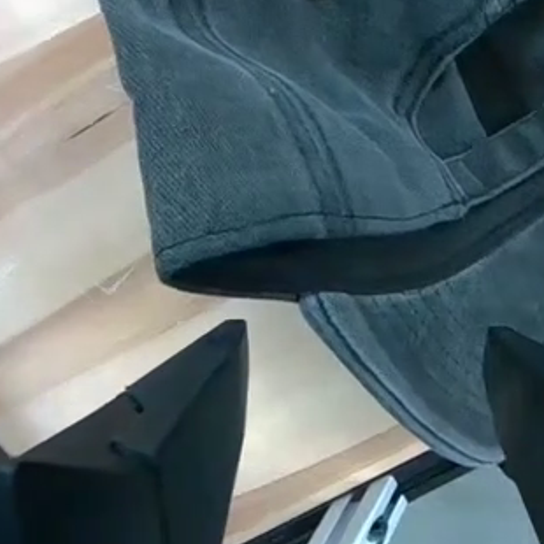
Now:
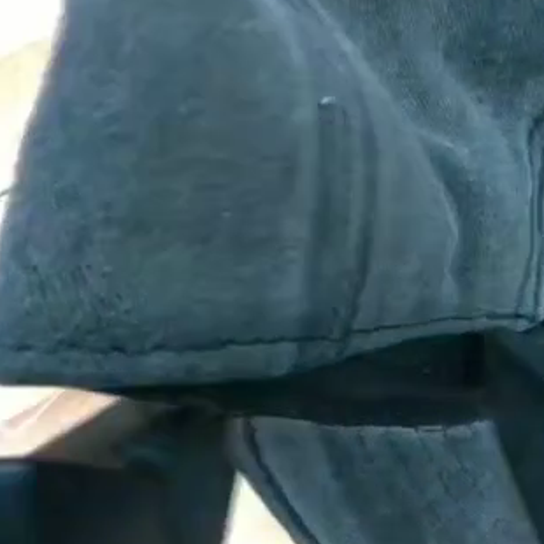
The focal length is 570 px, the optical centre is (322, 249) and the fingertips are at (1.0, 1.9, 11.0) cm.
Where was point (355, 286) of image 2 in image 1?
[341, 185]
